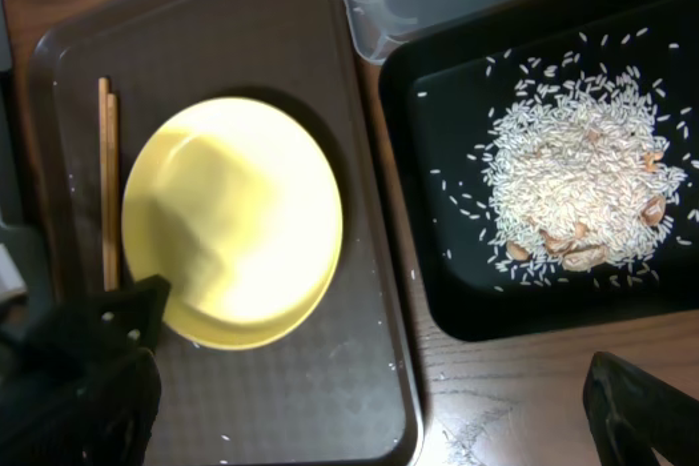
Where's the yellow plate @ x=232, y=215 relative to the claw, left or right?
Left.
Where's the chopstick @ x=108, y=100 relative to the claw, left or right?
Left.
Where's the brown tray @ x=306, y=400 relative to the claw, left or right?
Left.
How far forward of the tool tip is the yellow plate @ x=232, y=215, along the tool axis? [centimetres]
24.5cm.
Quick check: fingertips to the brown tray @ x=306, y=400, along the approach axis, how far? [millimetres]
175mm.
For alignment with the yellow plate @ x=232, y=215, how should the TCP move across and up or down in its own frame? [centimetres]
Left by 10.8cm, down by 6.0cm.
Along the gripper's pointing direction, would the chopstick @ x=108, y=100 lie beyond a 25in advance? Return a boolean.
False
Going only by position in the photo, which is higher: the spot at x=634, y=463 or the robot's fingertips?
The robot's fingertips.
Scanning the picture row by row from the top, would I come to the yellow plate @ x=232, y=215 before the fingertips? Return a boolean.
True.
